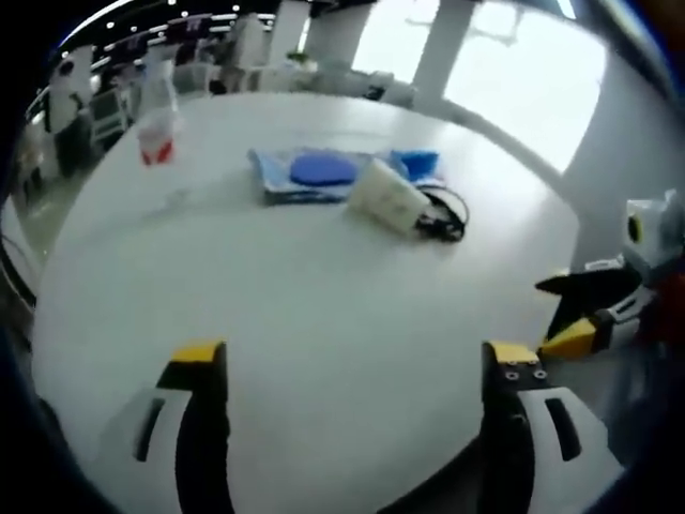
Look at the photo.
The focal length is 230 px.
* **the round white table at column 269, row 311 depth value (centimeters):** 16.7
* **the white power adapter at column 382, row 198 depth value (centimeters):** 24.7
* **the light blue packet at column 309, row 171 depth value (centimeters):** 29.6
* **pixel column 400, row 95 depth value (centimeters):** 184.4
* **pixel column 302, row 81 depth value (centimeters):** 233.1
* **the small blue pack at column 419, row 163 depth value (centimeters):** 39.1
